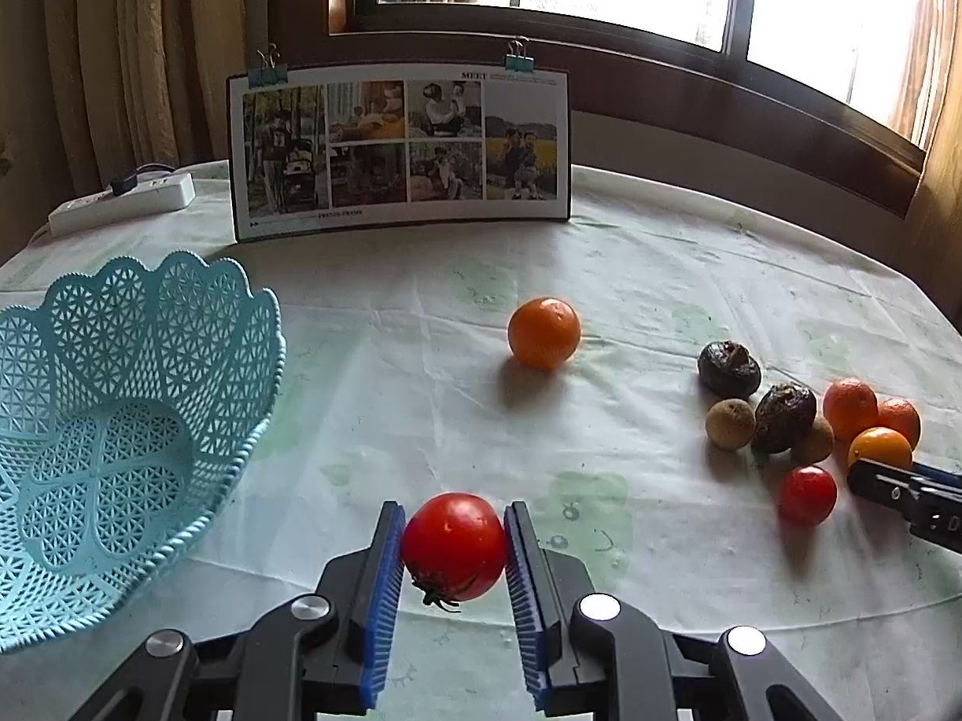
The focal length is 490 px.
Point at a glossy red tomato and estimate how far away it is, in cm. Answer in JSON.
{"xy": [454, 546], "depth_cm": 10.5}
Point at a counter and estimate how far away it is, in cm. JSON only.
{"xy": [692, 291], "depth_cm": 33.8}
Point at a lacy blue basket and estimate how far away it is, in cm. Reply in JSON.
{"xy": [86, 448], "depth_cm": 19.1}
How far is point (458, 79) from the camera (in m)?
0.34
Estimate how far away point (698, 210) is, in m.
0.46
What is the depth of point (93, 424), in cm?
20.2
